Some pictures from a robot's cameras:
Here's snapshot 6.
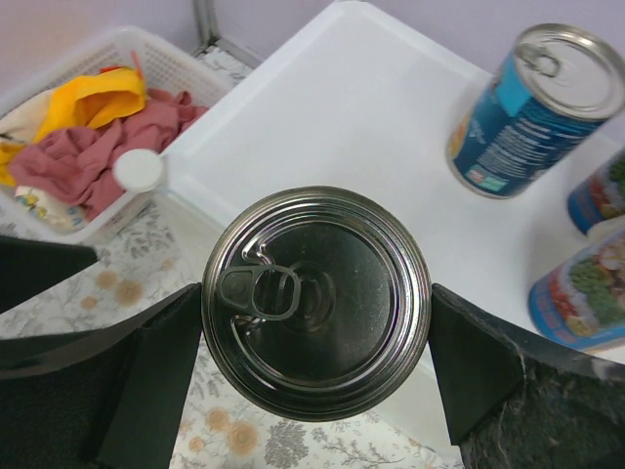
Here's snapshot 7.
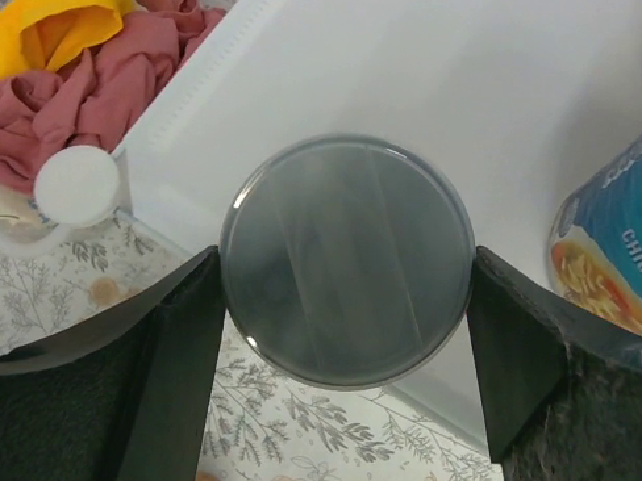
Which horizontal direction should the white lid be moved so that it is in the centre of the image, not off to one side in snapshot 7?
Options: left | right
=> right
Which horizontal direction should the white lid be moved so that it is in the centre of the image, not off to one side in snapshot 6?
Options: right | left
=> right
